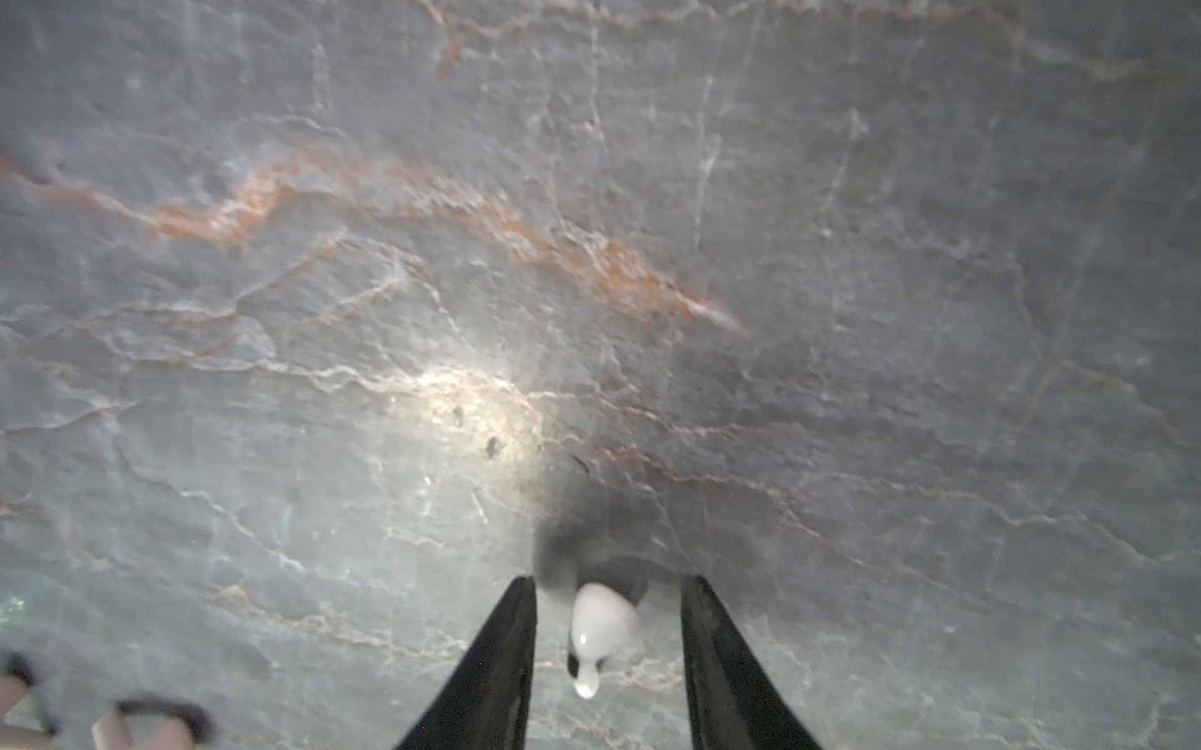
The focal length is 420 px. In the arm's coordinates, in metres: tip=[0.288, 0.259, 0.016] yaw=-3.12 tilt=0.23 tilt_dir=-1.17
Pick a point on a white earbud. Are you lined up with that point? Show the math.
White earbud: at (602, 613)
Spot straight below the gripper: (606, 604)
Error right in the image ~ -0.001 m
Error up in the image ~ 0.001 m
Image right, in the arm's axes = (cos(yaw), sin(yaw)) = (cos(-3.12), sin(-3.12)) = (-1.000, -0.022)
Image up, in the arm's axes = (-sin(yaw), cos(yaw)) = (0.022, -1.000)
Move = error right * image right + error up * image up = -0.001 * (-1.000, -0.022) + 0.001 * (0.022, -1.000) = (0.001, -0.001) m
New position = tip + move = (0.288, 0.259) + (0.001, -0.001) = (0.289, 0.258) m
Length of the move = sqrt(0.001**2 + (-0.001)**2) = 0.001 m
Lined up (within 0.02 m)? 0.001 < 0.02, so yes
